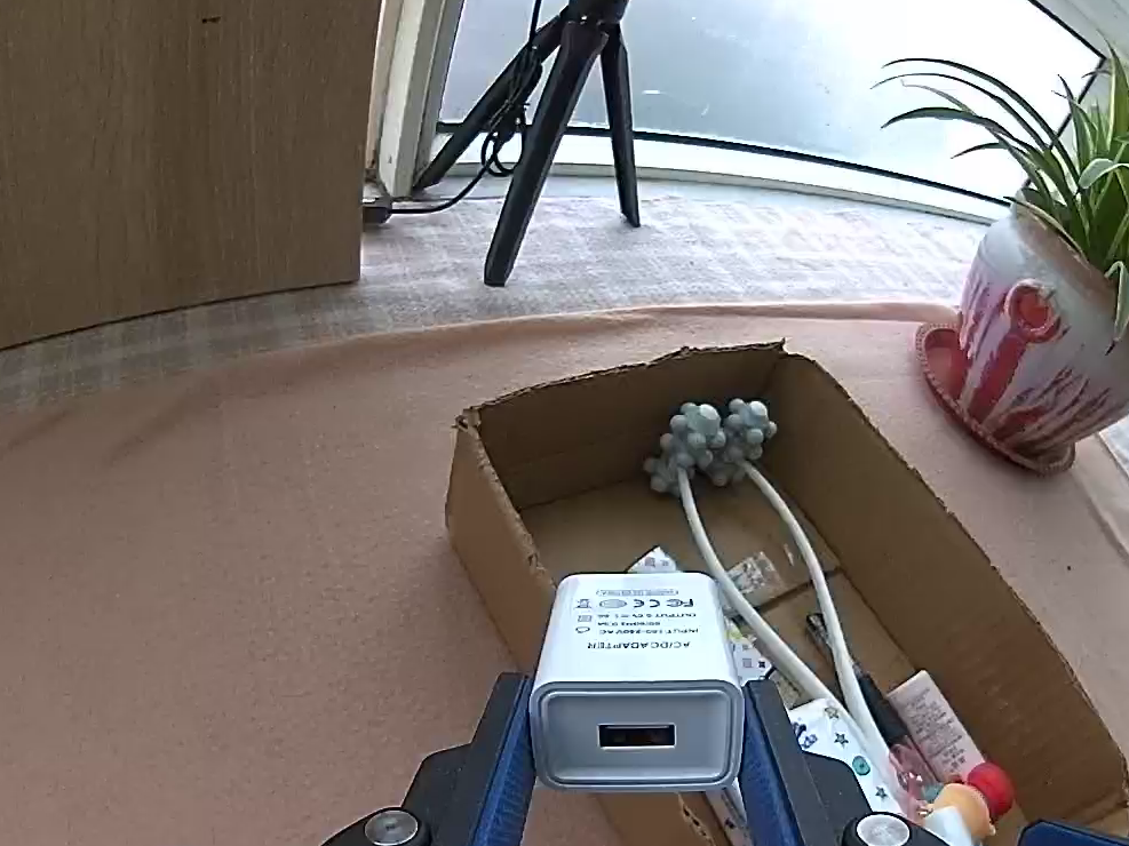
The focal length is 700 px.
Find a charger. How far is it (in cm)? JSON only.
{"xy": [635, 691], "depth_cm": 10.1}
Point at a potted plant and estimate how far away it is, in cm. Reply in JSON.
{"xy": [1080, 288], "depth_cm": 32.8}
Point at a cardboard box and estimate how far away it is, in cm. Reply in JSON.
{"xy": [547, 485], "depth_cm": 28.0}
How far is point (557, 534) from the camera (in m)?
0.279
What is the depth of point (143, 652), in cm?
19.8
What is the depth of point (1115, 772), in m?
0.218
